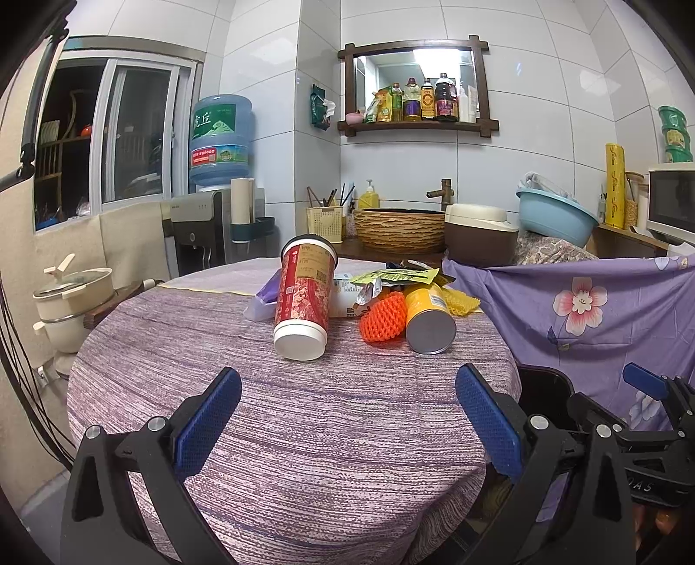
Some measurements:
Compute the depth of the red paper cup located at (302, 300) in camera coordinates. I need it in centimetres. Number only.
31.8

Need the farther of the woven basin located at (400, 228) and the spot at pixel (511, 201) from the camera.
spot at pixel (511, 201)

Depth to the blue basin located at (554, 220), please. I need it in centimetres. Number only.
65.4

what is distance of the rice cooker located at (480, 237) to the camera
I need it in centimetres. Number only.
69.2

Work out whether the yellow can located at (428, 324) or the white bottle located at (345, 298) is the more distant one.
white bottle

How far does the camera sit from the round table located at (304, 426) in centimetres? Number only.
22.6

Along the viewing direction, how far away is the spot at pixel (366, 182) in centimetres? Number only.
125.9

